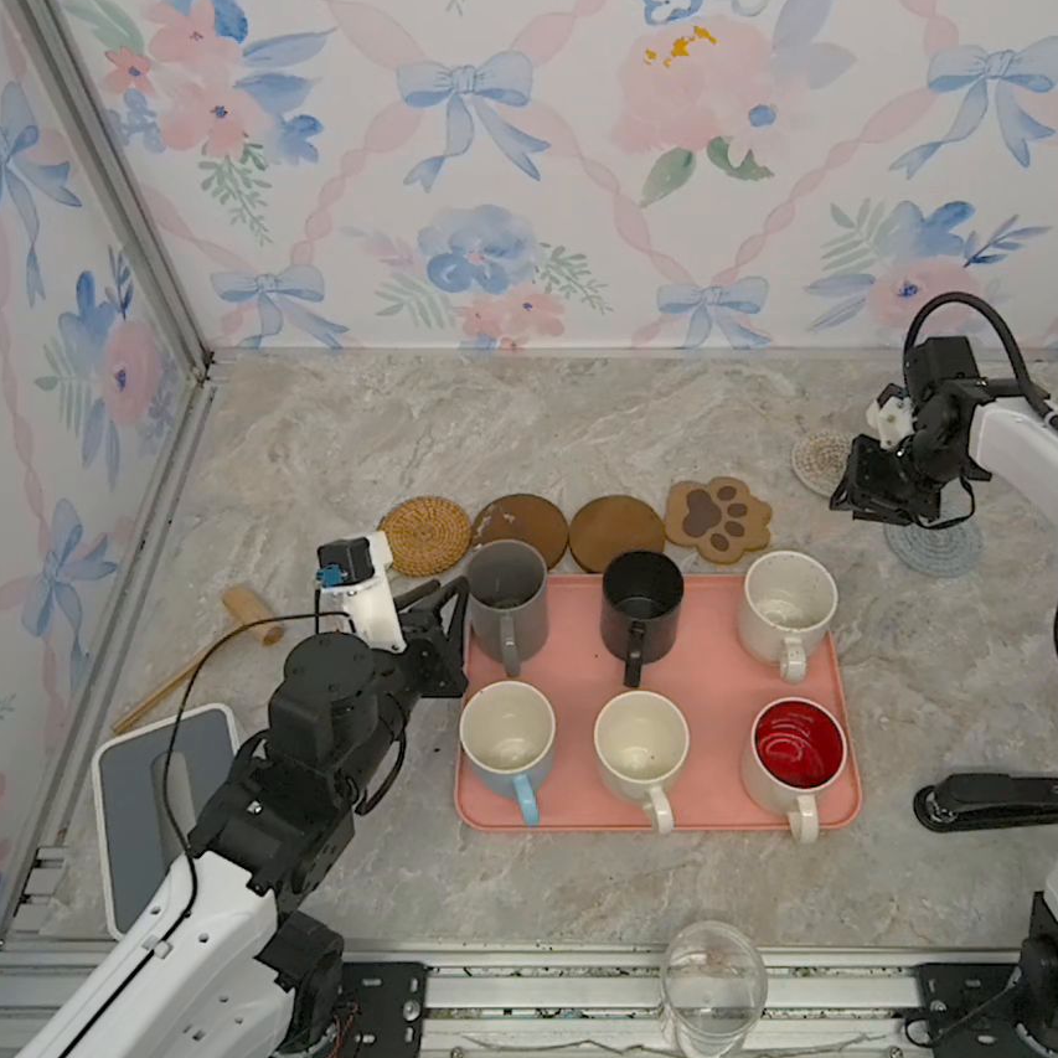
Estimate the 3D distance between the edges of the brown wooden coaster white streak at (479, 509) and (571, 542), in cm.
11.3
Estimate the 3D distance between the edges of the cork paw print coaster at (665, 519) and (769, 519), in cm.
12.0
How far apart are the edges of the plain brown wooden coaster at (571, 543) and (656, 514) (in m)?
0.103
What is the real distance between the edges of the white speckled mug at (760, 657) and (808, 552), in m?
0.113
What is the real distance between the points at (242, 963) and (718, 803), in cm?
45.7
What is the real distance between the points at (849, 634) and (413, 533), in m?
0.487
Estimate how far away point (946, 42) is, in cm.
94.6
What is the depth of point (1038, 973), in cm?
67.4
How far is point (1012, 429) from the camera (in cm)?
71.7
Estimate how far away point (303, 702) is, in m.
0.574
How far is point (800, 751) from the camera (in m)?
0.874
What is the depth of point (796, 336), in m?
1.256
